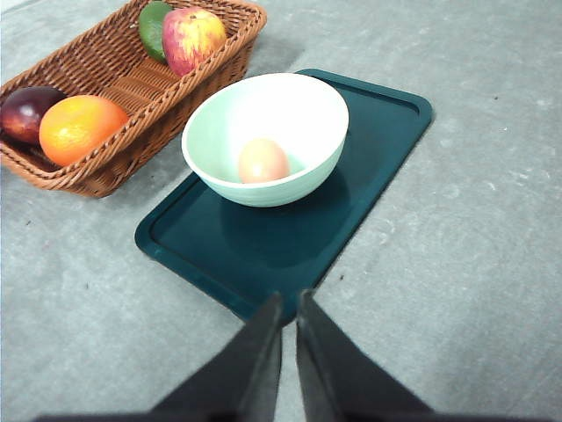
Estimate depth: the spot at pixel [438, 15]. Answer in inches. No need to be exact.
19 inches.
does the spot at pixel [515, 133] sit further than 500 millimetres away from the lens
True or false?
false
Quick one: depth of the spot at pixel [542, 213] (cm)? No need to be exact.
I'd estimate 30 centimetres.
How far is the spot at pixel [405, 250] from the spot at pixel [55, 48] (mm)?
Roughly 573 millimetres in a straight line.
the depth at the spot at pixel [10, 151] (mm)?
343 millimetres from the camera.
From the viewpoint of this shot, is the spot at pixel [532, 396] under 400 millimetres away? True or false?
true
